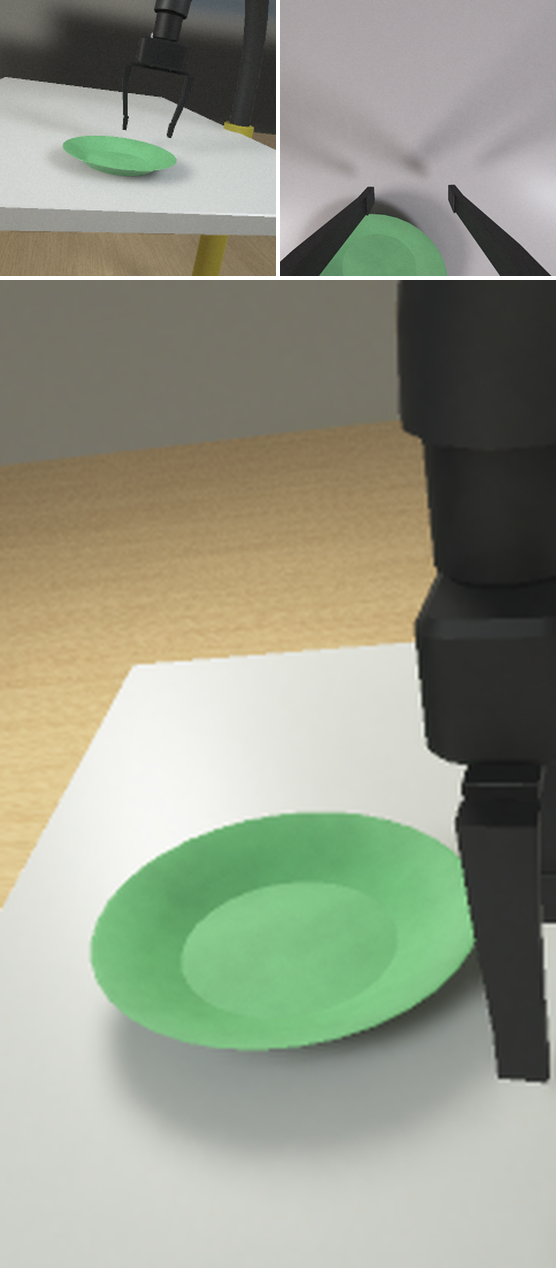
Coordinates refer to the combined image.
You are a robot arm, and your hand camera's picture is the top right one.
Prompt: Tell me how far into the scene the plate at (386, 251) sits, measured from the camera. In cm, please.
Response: Close to 20.5 centimeters.

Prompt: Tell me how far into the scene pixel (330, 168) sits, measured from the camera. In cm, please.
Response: Close to 19.9 centimeters.

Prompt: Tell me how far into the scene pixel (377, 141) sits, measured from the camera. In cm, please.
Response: Close to 19.4 centimeters.

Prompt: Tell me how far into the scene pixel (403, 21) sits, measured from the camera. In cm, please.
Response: Close to 18.0 centimeters.

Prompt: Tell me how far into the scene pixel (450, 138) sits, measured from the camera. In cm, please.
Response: Close to 19.2 centimeters.

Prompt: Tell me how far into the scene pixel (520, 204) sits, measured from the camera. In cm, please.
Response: Close to 19.9 centimeters.

